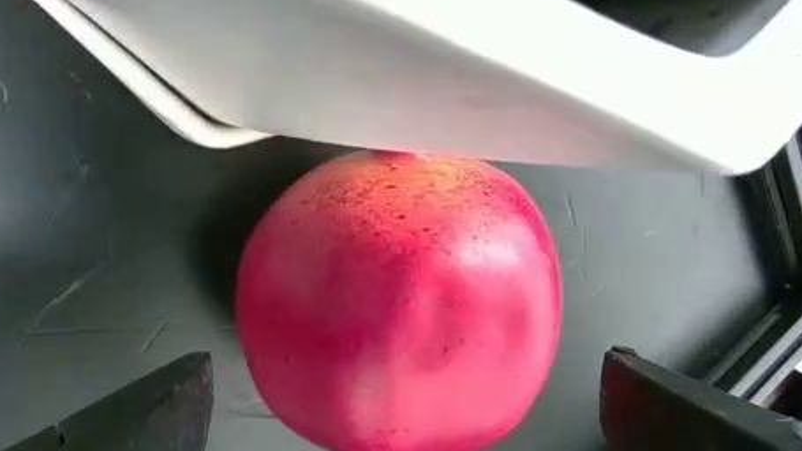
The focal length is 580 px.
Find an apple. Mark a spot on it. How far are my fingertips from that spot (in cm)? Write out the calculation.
Where the fingertips would meet: at (418, 384), depth ≈ 10.9 cm
Apple: at (399, 307), depth ≈ 10.6 cm
Forward = object depth - fingertip depth = 10.6 - 10.9 = -0.3 cm
Right of the fingertips ≈ -0.4 cm
Down from the fingertips ≈ -1.5 cm
Straight-line distance = √(forward² + right² + down²) = √((-0.3)² + (-0.4)² + (-1.5)²) = 1.6 cm
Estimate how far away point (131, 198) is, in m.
0.148
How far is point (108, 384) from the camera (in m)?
0.148
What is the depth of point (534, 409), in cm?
21.7
